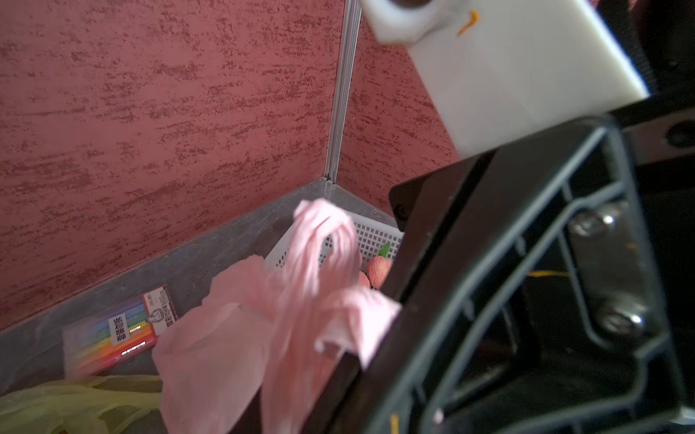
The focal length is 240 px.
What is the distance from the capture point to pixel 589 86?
2.44 inches

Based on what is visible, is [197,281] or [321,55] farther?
[321,55]

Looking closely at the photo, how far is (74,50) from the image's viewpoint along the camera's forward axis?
30.7cm

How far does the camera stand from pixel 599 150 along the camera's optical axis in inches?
1.90

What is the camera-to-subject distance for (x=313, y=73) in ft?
2.120

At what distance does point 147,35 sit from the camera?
355 millimetres

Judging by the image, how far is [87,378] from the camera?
32.1 centimetres

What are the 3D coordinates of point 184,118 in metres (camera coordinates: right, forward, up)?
(-0.291, 0.443, 0.165)

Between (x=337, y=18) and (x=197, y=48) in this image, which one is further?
(x=337, y=18)

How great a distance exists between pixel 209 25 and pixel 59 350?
1.710ft

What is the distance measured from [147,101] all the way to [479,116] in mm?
493

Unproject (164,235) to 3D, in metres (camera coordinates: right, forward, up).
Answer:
(-0.382, 0.517, -0.040)

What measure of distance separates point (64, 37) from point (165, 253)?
13.86 inches

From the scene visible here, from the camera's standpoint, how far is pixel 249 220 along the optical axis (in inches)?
24.92

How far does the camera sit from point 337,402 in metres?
0.047

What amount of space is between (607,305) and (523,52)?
0.061 meters

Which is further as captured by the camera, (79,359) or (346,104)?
(346,104)

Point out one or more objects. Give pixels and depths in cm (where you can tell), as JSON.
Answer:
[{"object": "colourful box", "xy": [117, 337], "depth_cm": 36.6}, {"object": "pink peach", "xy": [377, 271]}]
